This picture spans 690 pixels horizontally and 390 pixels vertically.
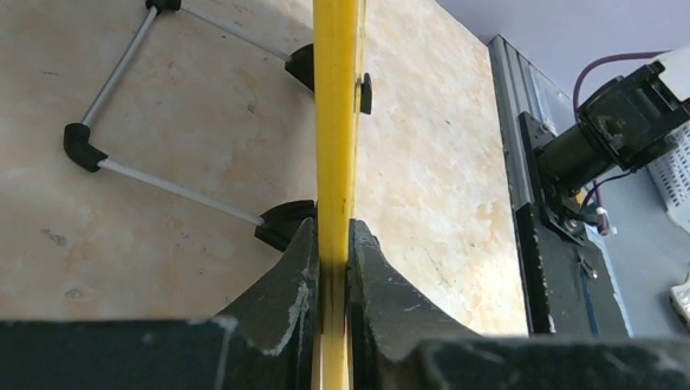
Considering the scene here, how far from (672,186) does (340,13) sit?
0.95m

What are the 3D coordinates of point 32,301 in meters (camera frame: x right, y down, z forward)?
(-0.118, 0.040, 0.192)

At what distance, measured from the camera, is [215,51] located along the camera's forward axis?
34.2 centimetres

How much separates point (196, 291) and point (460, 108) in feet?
1.30

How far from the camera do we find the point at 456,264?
38.6 centimetres

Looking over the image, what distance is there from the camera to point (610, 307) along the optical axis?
0.50 meters

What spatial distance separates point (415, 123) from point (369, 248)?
1.202ft

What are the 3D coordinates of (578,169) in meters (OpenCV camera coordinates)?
(0.247, -0.027, 0.543)

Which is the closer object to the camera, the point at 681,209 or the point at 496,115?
the point at 496,115

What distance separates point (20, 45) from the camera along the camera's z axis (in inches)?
9.72

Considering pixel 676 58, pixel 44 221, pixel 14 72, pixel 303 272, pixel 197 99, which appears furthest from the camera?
pixel 676 58

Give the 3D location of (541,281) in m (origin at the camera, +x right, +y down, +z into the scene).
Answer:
(0.166, 0.073, 0.440)

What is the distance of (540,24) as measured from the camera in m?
0.79

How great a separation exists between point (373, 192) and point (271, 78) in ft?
0.36

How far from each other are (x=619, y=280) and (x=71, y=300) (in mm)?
543

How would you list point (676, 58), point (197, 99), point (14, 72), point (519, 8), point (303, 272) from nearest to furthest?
point (303, 272), point (14, 72), point (197, 99), point (676, 58), point (519, 8)

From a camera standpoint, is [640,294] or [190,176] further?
[640,294]

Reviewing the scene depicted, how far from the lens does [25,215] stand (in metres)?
0.21

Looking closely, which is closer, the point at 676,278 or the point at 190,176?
the point at 190,176

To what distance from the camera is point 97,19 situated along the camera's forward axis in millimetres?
289

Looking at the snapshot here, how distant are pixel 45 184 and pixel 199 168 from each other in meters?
0.08

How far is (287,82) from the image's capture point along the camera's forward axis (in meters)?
0.38

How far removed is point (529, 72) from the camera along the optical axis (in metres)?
0.79
